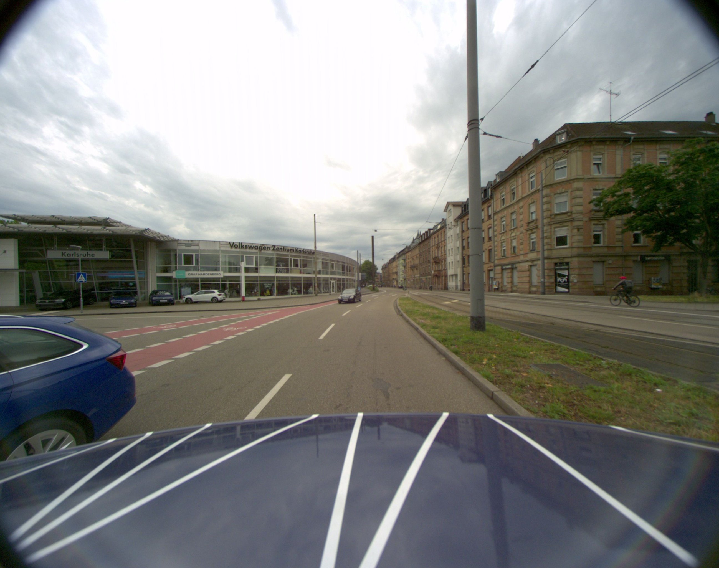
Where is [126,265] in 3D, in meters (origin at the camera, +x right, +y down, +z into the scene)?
(-42.05, -3.77, 45.38)

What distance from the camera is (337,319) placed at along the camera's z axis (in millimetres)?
12724

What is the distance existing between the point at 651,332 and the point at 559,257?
71.4 ft

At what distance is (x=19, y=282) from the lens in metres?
22.9

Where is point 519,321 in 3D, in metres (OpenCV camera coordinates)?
(6.67, 1.43, 10.61)

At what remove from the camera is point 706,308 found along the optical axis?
1358 centimetres

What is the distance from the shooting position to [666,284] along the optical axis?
25300 mm

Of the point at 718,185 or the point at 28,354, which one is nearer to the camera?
the point at 28,354

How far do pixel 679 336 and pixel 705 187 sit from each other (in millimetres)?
18968

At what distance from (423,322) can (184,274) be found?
1164 inches

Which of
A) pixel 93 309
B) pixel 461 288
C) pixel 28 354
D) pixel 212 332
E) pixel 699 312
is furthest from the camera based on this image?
pixel 461 288

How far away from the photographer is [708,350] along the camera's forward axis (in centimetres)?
573

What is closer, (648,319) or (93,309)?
(648,319)

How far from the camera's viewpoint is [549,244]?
26560mm

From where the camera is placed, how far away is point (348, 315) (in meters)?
14.2

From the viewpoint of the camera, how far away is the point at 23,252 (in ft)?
78.1

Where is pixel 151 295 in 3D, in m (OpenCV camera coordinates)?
(-20.39, 0.84, 24.64)

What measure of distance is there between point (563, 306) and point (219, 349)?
63.6 ft

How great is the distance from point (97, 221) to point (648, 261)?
201 ft

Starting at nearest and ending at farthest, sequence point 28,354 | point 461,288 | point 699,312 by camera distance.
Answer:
point 28,354, point 699,312, point 461,288

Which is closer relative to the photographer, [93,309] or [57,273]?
[93,309]

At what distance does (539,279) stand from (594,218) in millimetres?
7388

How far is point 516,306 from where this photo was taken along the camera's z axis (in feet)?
54.5
